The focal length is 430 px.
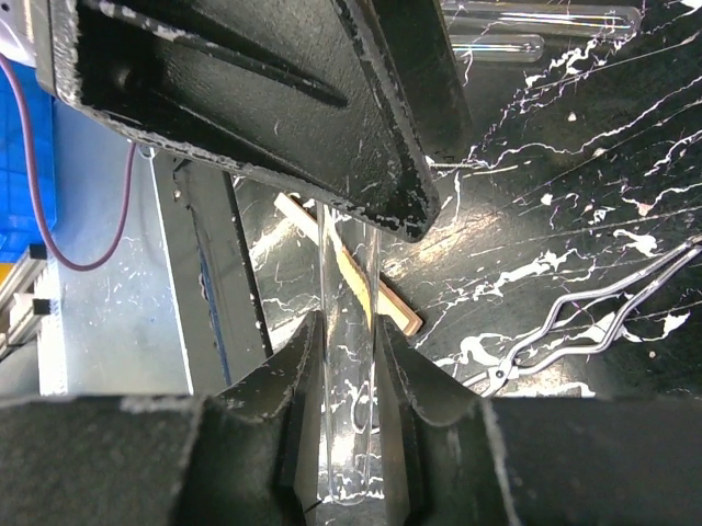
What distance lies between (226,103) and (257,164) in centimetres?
1.5

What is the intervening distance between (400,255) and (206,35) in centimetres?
24.0

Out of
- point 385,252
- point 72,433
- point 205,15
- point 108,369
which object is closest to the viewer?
point 72,433

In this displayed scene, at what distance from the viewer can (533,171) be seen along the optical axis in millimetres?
258

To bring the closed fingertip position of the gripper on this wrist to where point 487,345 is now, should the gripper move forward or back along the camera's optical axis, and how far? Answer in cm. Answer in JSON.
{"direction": "forward", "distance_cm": 11.7}

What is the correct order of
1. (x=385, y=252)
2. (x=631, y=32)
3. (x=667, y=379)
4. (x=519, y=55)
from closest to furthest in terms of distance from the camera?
1. (x=667, y=379)
2. (x=631, y=32)
3. (x=519, y=55)
4. (x=385, y=252)

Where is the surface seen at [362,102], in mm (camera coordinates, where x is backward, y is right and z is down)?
(-86, 1, -33)

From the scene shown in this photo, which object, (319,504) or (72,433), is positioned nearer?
(72,433)

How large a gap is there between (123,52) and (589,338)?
24.2 cm

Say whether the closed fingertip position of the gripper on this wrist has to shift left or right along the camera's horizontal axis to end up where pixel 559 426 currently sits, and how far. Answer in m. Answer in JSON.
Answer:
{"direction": "right", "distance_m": 0.017}

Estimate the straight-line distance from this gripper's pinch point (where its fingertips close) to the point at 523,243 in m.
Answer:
0.154

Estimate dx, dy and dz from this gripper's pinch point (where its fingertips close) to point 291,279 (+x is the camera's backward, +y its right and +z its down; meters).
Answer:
(-0.229, -0.055, -0.009)

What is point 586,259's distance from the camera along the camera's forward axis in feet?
0.776

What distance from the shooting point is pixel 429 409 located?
70 millimetres

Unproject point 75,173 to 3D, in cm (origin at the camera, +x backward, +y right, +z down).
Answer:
(-71.2, -47.0, -15.8)

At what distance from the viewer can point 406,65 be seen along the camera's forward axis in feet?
0.416

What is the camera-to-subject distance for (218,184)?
45.3 cm

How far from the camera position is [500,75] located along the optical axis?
0.275 metres

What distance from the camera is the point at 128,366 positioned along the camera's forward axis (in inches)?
21.37

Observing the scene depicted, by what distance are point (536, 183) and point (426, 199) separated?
0.188 metres

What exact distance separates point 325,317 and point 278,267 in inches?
10.15

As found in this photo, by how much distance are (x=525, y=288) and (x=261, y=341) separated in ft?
0.786

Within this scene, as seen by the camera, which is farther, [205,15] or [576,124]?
[576,124]

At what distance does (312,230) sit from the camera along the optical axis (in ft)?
1.171

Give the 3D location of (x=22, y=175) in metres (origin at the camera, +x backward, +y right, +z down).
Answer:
(-0.718, -0.563, -0.156)

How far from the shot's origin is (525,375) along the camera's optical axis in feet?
0.823

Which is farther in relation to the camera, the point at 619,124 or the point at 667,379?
the point at 619,124
